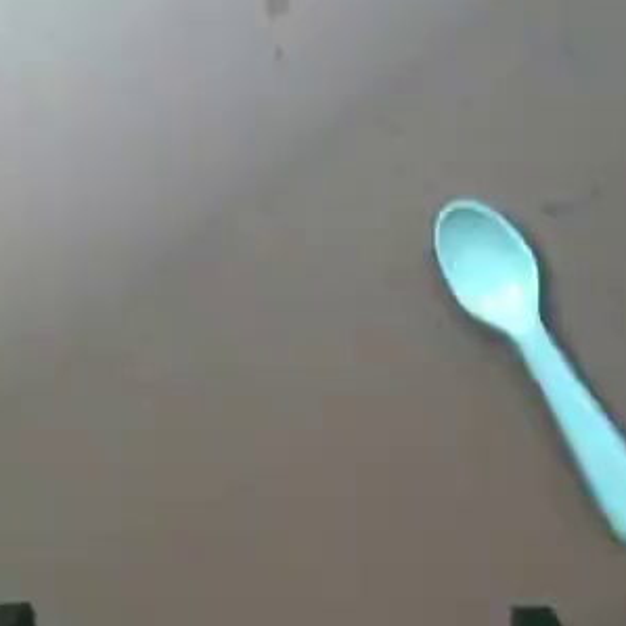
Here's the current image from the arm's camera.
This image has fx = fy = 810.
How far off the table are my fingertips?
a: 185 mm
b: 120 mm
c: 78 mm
a

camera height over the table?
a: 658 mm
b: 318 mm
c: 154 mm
b

